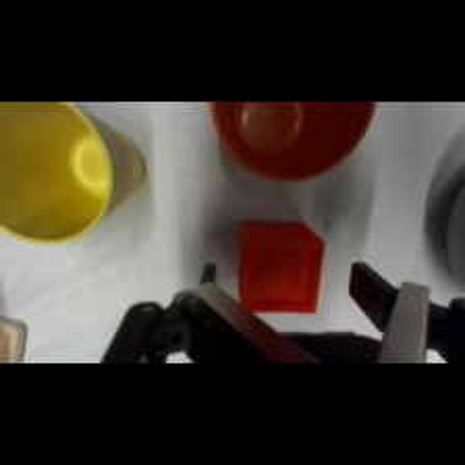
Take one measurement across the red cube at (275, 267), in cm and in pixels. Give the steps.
Real size: about 5.6 cm
Opposite edges: (239, 267), (320, 267)
Size in the image = 320 - 239 = 81 px
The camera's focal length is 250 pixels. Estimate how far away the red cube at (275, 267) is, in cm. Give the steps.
Distance from the camera = focal length * real size / size in the image = 250 * 5.6 / 81 = 17.3 cm
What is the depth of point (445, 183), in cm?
20.8
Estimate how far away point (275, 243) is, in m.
0.173
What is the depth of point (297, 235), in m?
0.187
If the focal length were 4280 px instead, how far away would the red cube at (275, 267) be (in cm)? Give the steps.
Distance from the camera = focal length * real size / size in the image = 4280 * 5.6 / 81 = 295.9 cm
